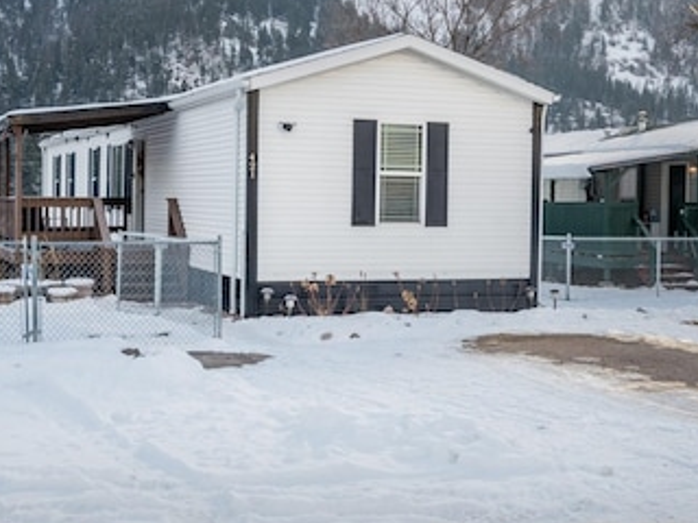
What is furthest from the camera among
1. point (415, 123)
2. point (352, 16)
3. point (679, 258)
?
point (352, 16)

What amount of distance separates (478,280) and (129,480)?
35.0 feet

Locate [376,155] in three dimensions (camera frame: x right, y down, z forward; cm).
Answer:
(39, -152, 1609)

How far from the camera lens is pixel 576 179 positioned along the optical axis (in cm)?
2754

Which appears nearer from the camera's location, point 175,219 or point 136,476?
point 136,476

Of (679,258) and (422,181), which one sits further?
(679,258)

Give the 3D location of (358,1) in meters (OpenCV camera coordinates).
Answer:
(0.36, -9.49, 40.38)

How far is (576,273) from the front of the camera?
2376 centimetres

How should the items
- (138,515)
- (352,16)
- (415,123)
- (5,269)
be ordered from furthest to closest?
(352,16)
(5,269)
(415,123)
(138,515)

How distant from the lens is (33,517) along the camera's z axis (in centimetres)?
614

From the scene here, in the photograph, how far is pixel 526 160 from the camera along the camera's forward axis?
17189 mm

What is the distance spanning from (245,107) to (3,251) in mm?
5967

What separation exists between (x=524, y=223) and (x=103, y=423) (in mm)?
10344

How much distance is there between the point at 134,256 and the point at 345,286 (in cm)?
377

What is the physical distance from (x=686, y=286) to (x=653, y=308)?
4896mm

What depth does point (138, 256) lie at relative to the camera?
695 inches

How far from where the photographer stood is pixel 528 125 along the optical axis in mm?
17159

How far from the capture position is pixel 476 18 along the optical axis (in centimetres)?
3506

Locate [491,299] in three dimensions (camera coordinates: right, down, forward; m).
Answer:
(2.16, 0.57, 17.08)

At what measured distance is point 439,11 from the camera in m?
35.6

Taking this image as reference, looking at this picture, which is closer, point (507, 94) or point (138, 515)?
point (138, 515)

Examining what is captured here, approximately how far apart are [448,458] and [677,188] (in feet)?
61.7

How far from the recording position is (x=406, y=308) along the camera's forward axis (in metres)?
16.4
